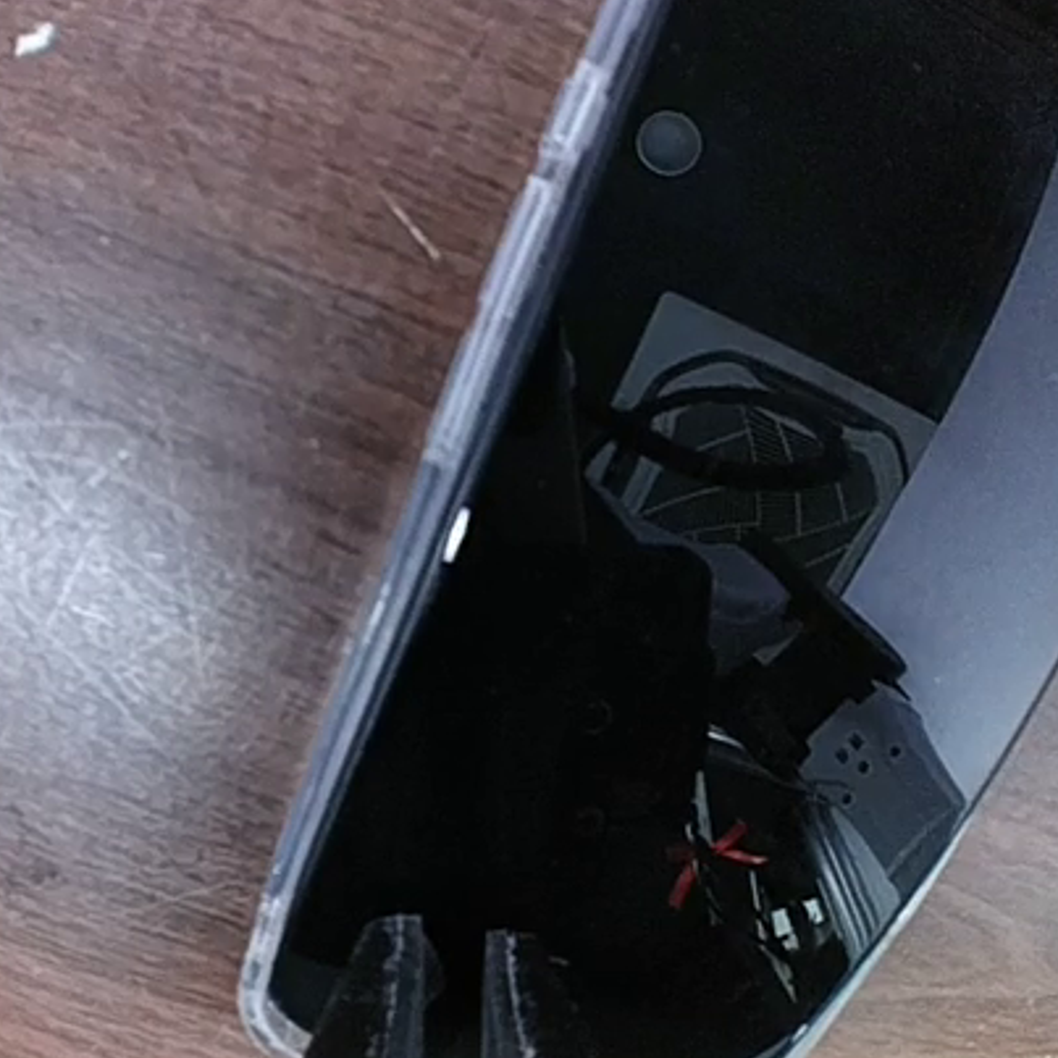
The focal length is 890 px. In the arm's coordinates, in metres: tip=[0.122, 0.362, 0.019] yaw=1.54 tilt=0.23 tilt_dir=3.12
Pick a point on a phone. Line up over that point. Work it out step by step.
Phone: at (849, 274)
Going straight down, the gripper lands at: (455, 923)
Error right in the picture ≈ 0.045 m
Error up in the picture ≈ 0.078 m
Picture right, in the arm's axes = (cos(yaw), sin(yaw)) = (cos(1.54), sin(1.54)) = (0.031, 1.000)
Picture up, in the arm's axes = (-sin(yaw), cos(yaw)) = (-1.000, 0.031)
Move = error right · picture right + error up · picture up = 0.045 · (0.031, 1.000) + 0.078 · (-1.000, 0.031) = (-0.077, 0.047) m
New position = tip + move = (0.122, 0.362) + (-0.077, 0.047) = (0.045, 0.409) m
Distance to move = √((-0.077)² + 0.047²) = 0.090 m
Lined up before the move (within 0.02 m)? 0.090 ≥ 0.02, so no
